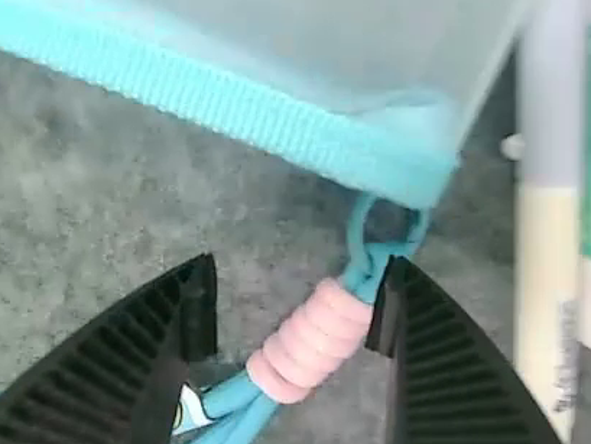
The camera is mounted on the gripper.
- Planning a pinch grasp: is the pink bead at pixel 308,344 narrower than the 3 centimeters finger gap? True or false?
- true
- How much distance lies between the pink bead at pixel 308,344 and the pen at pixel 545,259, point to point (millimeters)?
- 53 millimeters
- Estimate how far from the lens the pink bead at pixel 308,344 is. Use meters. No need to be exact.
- 0.15 meters
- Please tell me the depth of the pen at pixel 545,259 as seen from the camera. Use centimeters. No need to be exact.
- 13 centimeters
